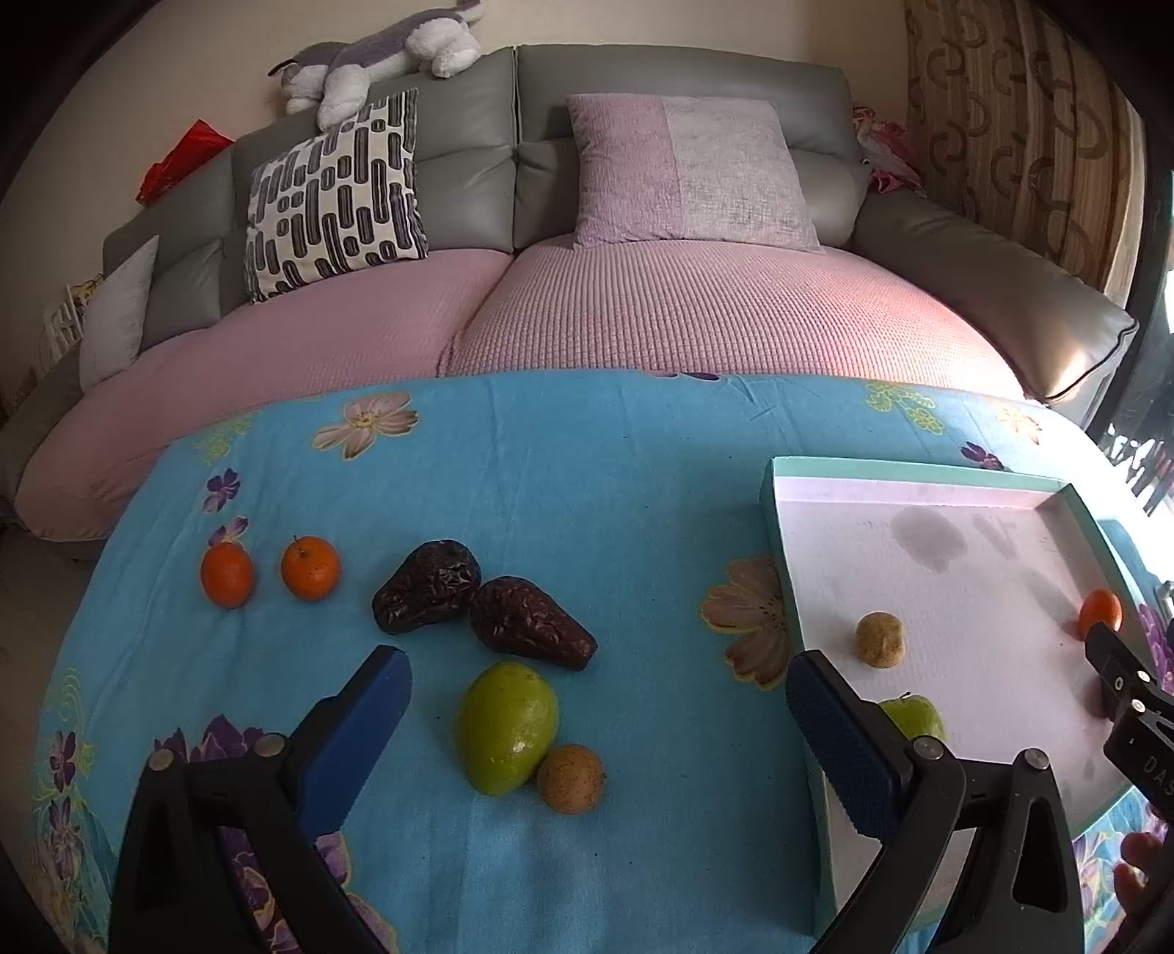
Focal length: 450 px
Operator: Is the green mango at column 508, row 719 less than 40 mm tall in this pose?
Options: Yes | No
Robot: Yes
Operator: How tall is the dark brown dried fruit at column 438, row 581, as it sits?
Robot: 24 mm
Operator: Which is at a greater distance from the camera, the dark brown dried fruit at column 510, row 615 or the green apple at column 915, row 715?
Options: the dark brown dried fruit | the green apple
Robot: the dark brown dried fruit
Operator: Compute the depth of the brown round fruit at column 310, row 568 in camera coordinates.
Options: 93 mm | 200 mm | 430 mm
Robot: 200 mm
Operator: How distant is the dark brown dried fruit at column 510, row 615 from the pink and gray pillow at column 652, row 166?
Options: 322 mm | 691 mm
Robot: 691 mm
